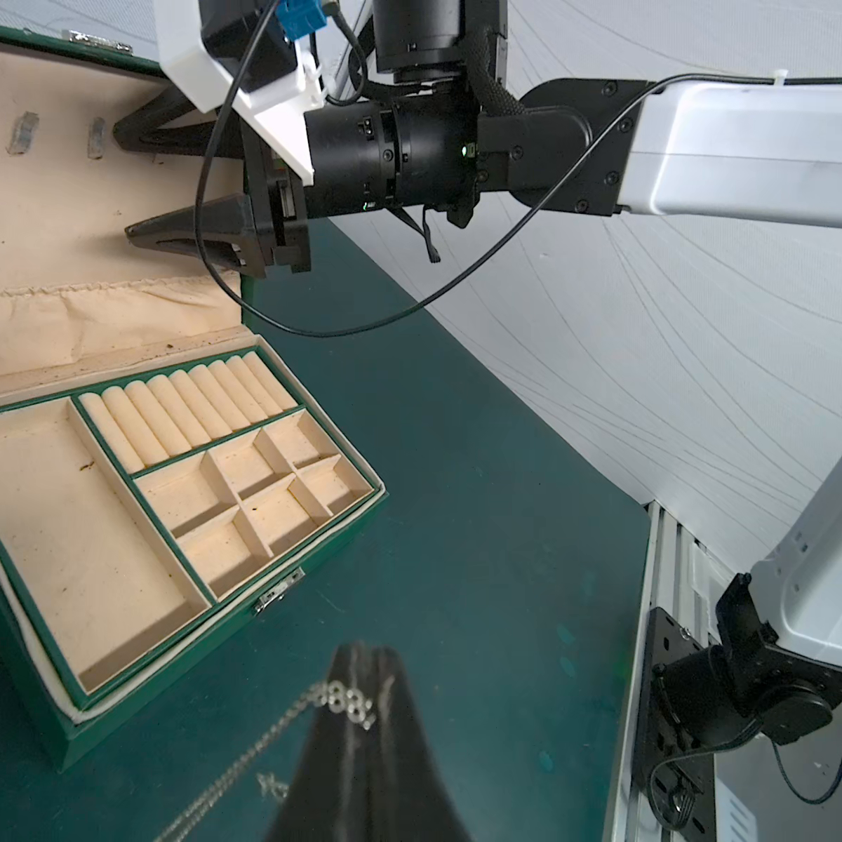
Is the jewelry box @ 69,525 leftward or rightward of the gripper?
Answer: Left.
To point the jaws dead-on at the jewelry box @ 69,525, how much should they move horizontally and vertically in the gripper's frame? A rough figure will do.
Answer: Left: 6 inches, down: 3 inches.
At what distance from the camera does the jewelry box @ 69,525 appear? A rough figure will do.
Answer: About 9 inches.
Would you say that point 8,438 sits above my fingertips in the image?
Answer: Yes.
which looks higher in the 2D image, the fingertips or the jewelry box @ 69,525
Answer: The jewelry box @ 69,525.
